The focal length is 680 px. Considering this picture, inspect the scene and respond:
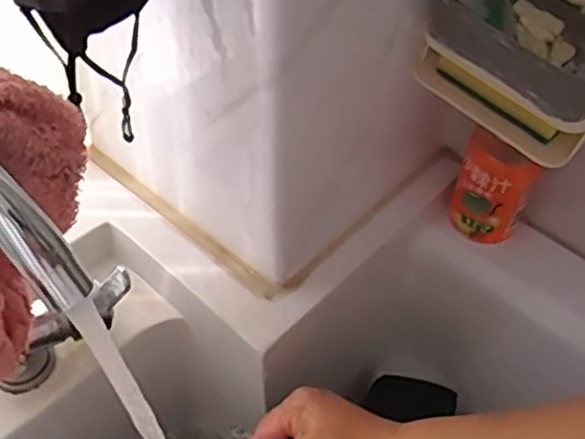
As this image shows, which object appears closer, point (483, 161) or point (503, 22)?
point (503, 22)

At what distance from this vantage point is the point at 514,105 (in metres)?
0.454

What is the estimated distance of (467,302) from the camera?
0.624m

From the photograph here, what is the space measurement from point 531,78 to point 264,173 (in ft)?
0.600

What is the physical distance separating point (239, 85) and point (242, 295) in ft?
0.608

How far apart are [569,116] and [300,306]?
0.788 feet

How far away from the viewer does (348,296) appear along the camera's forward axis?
2.246 ft

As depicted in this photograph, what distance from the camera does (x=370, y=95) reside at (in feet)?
2.032

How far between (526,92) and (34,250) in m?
0.308

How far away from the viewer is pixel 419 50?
0.493m

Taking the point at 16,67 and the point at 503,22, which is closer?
the point at 503,22

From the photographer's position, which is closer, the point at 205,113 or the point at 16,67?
the point at 205,113

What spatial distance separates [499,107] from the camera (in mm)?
477

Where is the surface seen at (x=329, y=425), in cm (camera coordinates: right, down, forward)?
(2.4, 13.3, 43.9)

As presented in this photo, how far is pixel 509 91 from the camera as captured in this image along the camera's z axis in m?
0.439

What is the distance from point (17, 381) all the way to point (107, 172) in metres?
0.202

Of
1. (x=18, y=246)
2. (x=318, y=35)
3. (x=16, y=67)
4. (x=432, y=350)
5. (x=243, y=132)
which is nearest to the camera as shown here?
(x=18, y=246)

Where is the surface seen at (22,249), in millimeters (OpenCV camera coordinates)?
(-112, 12, 284)

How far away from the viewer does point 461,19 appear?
43.8 cm

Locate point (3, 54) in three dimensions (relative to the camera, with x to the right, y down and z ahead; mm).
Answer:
(-221, -126, 521)

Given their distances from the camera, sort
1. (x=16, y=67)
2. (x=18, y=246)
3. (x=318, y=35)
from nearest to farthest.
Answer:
(x=18, y=246)
(x=16, y=67)
(x=318, y=35)

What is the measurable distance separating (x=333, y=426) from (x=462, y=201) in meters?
0.244

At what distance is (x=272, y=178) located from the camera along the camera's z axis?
46.2 cm
